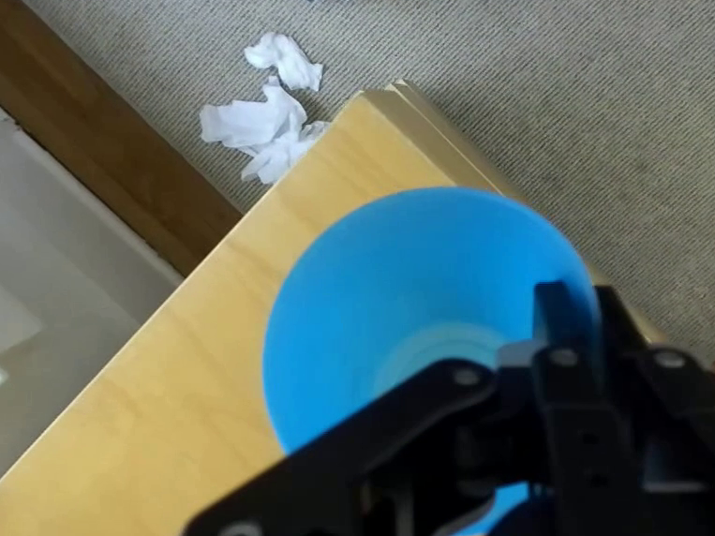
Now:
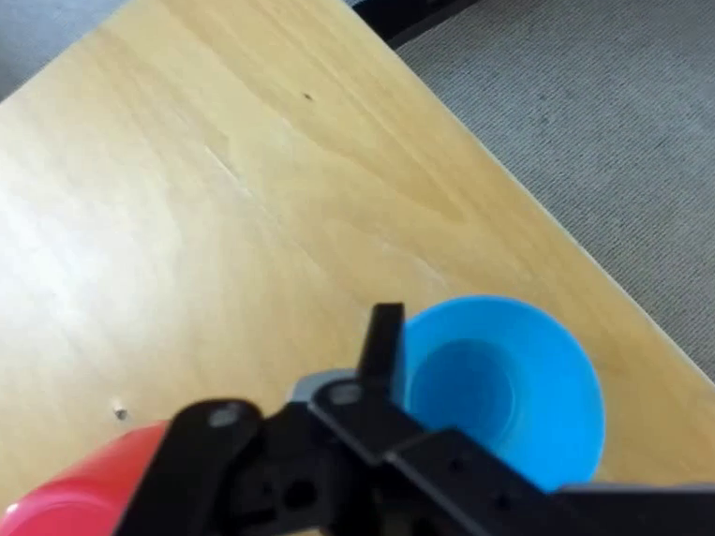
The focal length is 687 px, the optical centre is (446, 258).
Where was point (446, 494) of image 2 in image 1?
on the gripper
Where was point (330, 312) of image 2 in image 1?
hidden
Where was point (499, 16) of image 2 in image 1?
out of view
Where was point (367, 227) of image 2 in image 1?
hidden
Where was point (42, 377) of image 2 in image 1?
hidden
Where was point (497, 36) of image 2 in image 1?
out of view
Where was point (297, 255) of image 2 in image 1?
hidden
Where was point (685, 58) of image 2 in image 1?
out of view
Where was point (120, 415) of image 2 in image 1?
out of view
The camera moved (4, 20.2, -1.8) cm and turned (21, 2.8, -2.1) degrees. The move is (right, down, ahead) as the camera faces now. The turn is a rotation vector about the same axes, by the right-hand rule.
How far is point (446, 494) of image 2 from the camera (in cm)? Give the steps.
Same point in image 1: it moves with the camera, so can't triangulate
Estimated depth: about 8.6 cm
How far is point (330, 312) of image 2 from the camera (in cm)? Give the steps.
Same point in image 1: hidden, so can't triangulate
Estimated depth: about 30.4 cm
